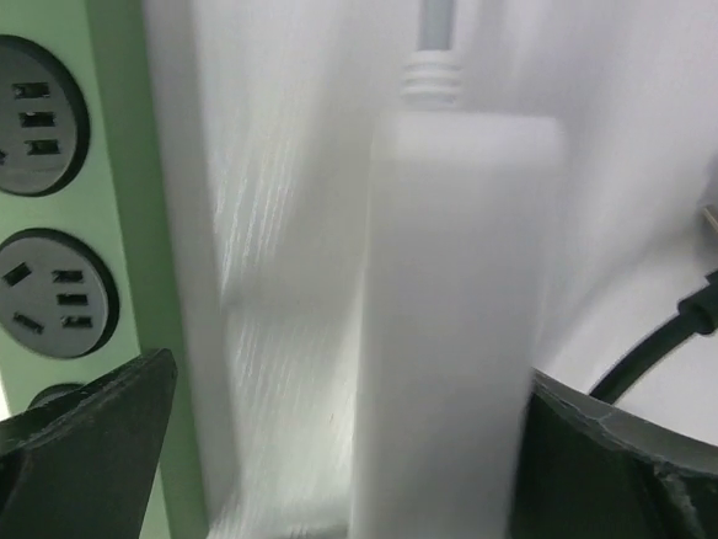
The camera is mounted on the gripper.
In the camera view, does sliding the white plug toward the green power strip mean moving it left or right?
Left.
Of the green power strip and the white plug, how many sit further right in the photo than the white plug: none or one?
None.
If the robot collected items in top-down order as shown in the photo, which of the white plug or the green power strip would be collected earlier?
The green power strip.
